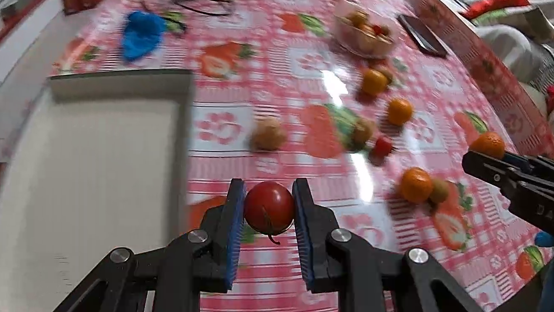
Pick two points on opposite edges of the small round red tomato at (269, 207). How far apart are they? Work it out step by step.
Actual span ≈ 2.4 cm
Opposite edges: (255, 231), (284, 186)
Apparent span = √((284 - 255)² + (231 - 186)²) = 54 px
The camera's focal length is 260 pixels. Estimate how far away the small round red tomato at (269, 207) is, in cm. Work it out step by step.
Distance from the camera = focal length × actual span / apparent span = 260 × 2.4 / 54 = 11.6 cm
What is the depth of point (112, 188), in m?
0.205
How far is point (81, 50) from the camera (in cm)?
32.2
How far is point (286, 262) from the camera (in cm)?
18.4
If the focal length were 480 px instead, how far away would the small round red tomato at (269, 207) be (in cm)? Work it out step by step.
Distance from the camera = focal length × actual span / apparent span = 480 × 2.4 / 54 = 21.3 cm
